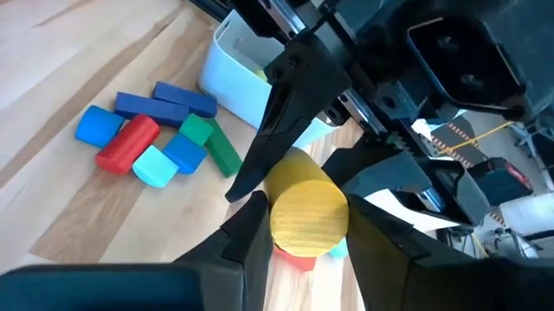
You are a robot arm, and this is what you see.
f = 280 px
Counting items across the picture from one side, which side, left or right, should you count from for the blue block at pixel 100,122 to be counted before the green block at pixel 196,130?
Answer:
Left
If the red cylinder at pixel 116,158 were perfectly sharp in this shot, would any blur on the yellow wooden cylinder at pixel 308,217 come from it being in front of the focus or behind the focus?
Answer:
In front of the focus
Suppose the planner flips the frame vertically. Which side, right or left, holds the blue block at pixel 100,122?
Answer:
Left
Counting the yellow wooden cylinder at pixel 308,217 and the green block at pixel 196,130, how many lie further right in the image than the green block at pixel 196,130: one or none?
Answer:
One
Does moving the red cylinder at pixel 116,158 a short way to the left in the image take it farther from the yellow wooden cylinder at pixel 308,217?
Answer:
Yes
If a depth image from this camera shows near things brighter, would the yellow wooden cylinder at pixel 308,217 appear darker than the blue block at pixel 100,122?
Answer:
No
